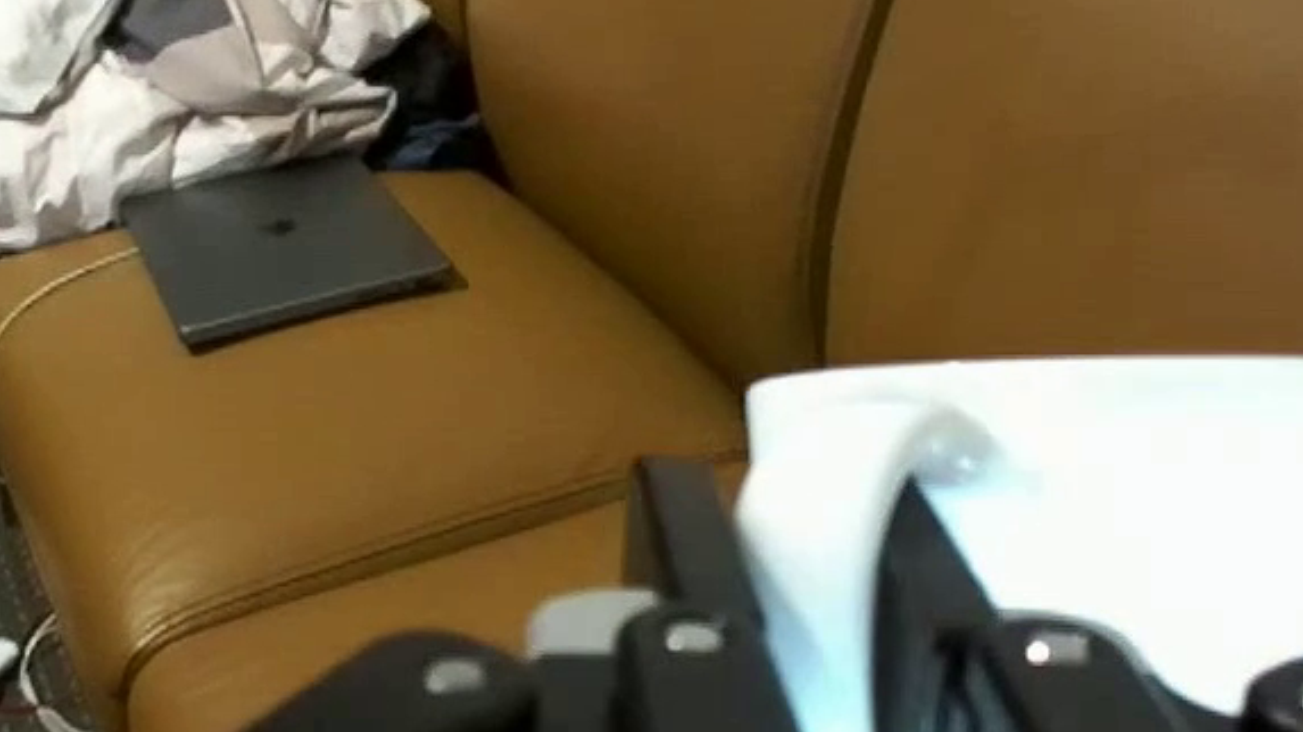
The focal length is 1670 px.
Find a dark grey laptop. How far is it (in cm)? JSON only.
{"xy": [285, 248], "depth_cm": 141.0}
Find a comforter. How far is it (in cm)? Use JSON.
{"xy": [67, 57], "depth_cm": 154.6}
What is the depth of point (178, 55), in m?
1.549
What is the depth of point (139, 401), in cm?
128.1
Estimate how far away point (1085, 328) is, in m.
0.894
